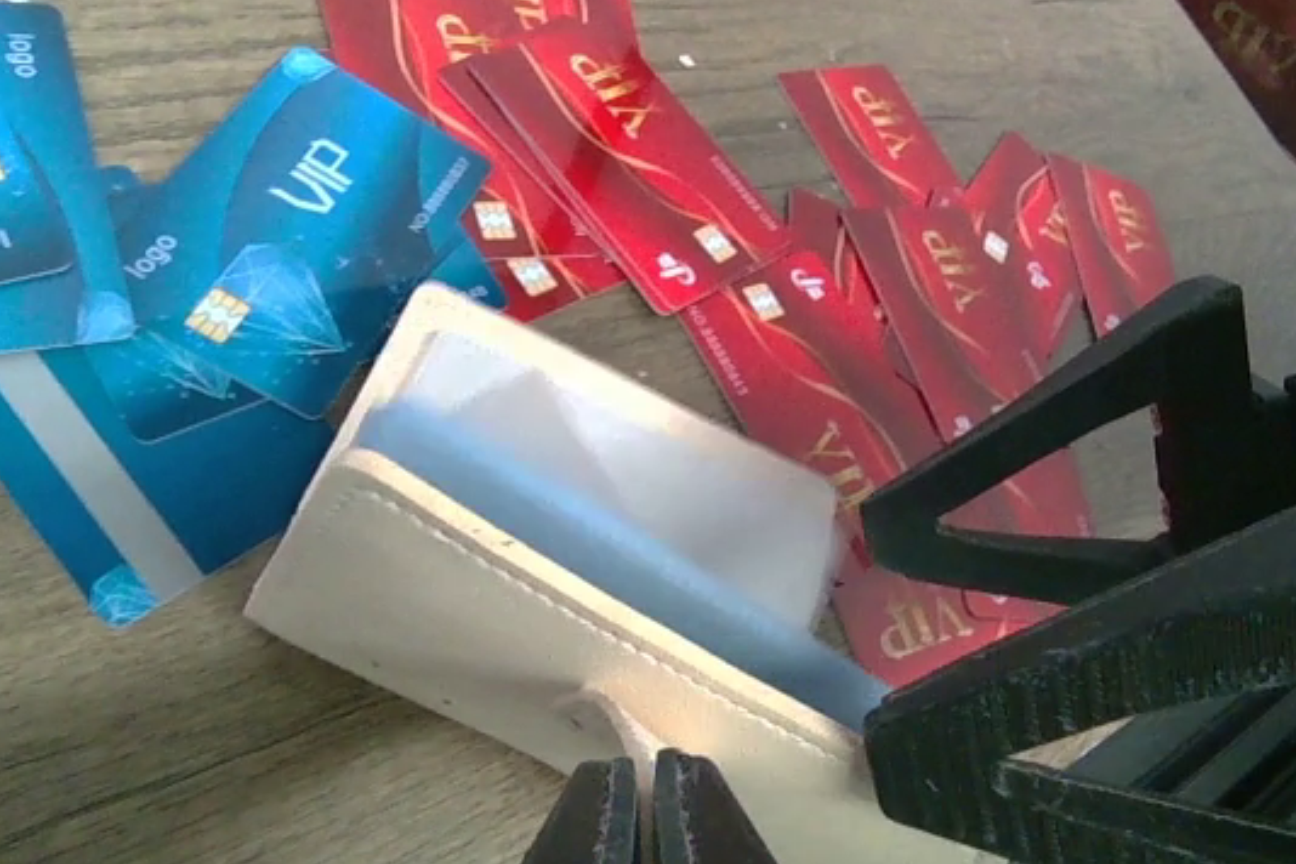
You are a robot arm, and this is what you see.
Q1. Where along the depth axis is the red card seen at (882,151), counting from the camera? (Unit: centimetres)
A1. 31

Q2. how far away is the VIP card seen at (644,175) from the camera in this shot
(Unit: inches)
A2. 10

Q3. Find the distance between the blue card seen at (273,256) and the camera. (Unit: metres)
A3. 0.20

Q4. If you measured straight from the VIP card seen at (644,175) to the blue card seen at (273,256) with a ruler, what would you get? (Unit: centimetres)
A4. 10

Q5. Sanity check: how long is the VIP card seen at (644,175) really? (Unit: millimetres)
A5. 89

